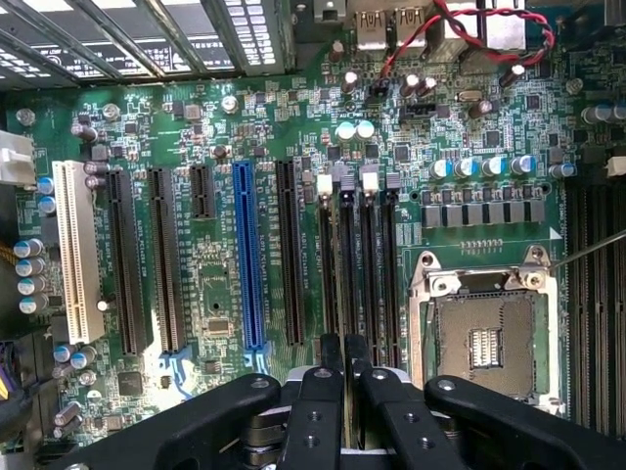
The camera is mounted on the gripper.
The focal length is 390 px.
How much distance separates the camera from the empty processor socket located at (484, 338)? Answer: 0.196 meters.
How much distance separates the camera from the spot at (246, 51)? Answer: 0.161 meters.
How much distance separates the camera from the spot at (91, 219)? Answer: 0.188 meters.
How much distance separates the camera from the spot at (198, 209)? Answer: 0.188 meters.
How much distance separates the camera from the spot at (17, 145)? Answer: 0.178 meters.
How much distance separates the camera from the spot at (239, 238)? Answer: 0.189 meters.
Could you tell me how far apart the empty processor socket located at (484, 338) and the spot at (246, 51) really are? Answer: 0.177 meters.
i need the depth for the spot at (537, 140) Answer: 0.192 meters.
